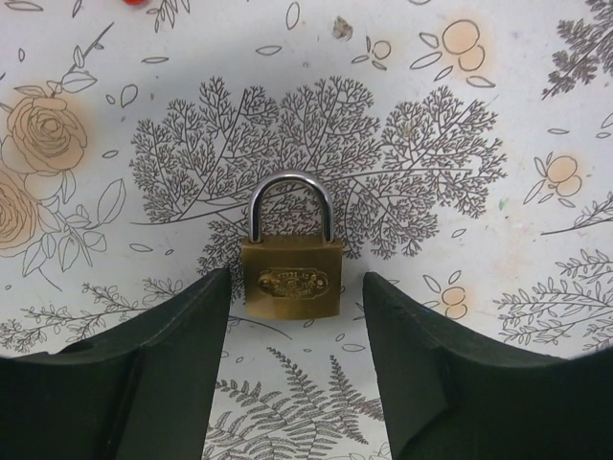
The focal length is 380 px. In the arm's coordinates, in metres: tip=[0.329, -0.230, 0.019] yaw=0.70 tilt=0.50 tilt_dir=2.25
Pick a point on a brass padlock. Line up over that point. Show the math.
Brass padlock: pixel (290, 270)
Where the gripper would land: (295, 278)
Gap right in the image ≈ -0.002 m
Gap up in the image ≈ 0.007 m
Image right, in the arm's axes = (cos(yaw), sin(yaw)) = (cos(0.70), sin(0.70)) = (0.765, 0.644)
Image up, in the arm's axes = (-sin(yaw), cos(yaw)) = (-0.644, 0.765)
Move = gap right × image right + gap up × image up = -0.002 × (0.765, 0.644) + 0.007 × (-0.644, 0.765) = (-0.006, 0.004) m
Target = tip + move = (0.329, -0.230) + (-0.006, 0.004) = (0.323, -0.226) m
Length of the move = √((-0.006)² + 0.004²) = 0.007 m
Lined up before moving (within 0.02 m)? 0.007 < 0.02, so yes
